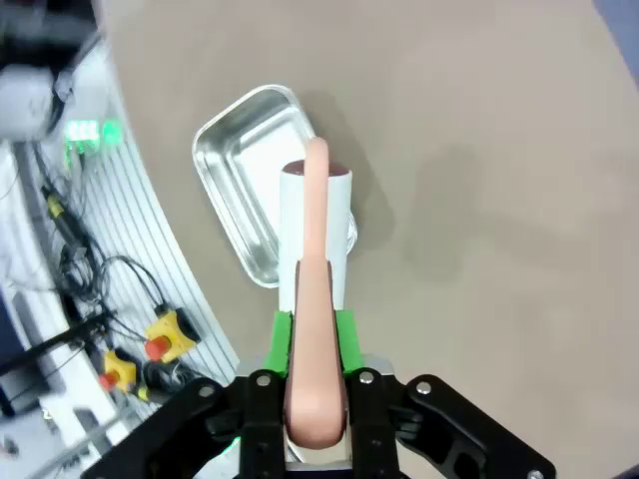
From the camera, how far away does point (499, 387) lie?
363mm

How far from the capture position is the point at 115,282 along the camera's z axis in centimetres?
71.9

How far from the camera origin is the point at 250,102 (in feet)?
1.12

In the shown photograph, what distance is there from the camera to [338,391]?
0.346 feet

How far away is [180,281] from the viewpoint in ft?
2.16

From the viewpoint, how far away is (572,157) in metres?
0.30

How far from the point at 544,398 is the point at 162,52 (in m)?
0.66

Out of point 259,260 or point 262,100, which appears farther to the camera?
point 259,260

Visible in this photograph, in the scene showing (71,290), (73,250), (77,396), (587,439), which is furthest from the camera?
(77,396)

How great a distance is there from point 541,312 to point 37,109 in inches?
32.43

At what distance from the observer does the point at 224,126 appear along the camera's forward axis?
1.203 ft

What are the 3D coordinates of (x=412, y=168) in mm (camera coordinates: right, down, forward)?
(93, -79, 353)

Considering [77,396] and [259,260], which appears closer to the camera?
[259,260]

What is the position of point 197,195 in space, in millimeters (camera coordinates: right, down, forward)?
(-156, -64, 437)

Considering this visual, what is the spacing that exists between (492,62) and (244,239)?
1.054ft

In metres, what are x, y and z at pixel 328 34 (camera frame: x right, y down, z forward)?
(0.009, -0.230, 0.348)

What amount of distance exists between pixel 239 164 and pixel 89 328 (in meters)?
0.51

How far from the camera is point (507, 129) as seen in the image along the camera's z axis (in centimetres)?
31.5

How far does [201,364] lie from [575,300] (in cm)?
65.7

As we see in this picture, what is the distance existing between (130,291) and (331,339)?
2.355ft

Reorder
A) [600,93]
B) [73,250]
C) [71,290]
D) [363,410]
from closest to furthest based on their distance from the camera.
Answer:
[363,410]
[600,93]
[73,250]
[71,290]

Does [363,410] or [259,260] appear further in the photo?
[259,260]

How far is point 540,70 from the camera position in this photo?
290mm
